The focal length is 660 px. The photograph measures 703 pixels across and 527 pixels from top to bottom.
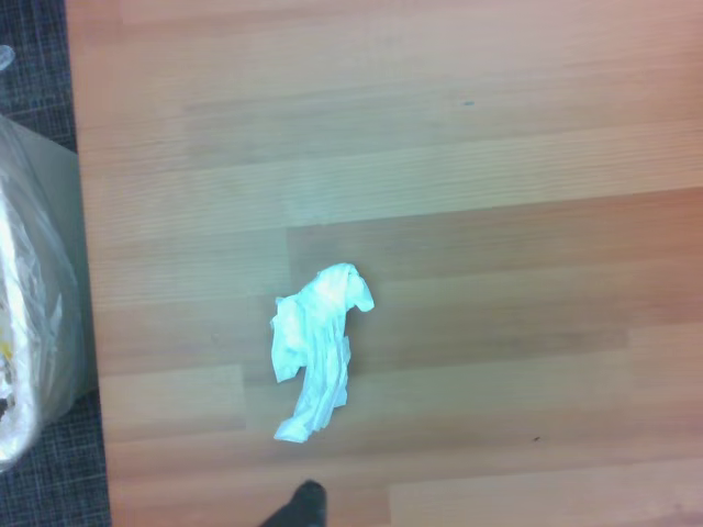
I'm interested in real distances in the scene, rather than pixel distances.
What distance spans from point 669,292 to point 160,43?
372 mm

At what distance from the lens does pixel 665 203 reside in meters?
0.436

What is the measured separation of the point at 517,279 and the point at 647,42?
0.178m

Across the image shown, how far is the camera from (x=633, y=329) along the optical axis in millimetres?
435

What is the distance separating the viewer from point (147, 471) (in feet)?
1.426

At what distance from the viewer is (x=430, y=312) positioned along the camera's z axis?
1.425 ft

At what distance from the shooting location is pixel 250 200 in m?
0.433

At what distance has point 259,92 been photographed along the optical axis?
0.436 m

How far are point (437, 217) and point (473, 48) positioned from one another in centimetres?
11.4

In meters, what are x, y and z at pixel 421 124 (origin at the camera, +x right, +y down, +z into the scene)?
(0.040, -0.095, 0.437)

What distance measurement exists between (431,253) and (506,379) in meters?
0.097

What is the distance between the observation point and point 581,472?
0.433 meters

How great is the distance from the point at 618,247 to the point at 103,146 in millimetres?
345

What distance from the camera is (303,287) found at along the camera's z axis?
436 millimetres

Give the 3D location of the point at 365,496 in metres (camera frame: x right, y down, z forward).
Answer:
(0.003, 0.150, 0.433)

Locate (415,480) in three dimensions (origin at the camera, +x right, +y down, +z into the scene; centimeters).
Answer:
(3.6, 14.0, 43.3)

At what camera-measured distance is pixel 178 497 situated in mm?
435

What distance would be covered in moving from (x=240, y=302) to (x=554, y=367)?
0.210 meters
